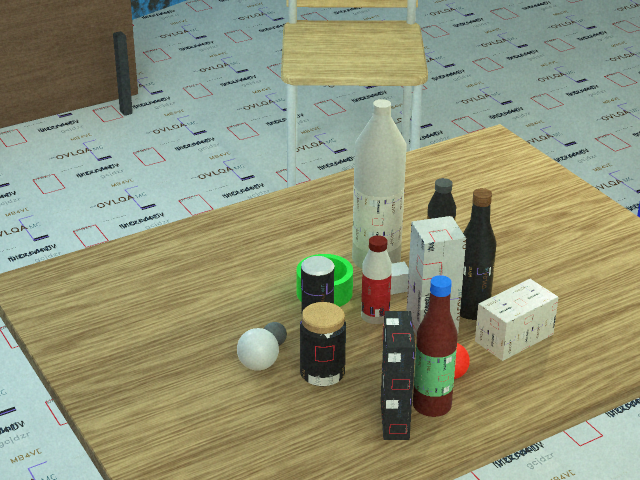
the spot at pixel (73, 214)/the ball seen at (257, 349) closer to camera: the ball seen at (257, 349)
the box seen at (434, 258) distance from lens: 1.99 m
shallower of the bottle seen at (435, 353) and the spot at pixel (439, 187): the bottle seen at (435, 353)
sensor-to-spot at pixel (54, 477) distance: 2.99 m
